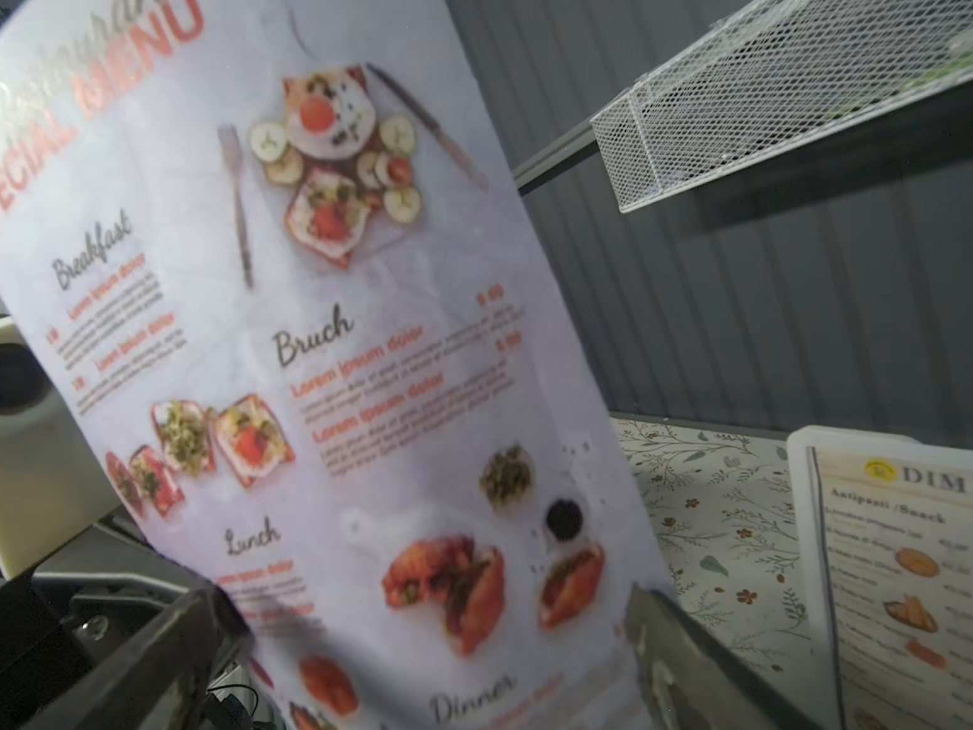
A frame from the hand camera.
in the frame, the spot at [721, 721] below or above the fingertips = below
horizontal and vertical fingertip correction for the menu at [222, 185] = 37 millimetres to the left, 82 millimetres up
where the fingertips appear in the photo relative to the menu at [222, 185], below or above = below
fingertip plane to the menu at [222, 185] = 18 millimetres
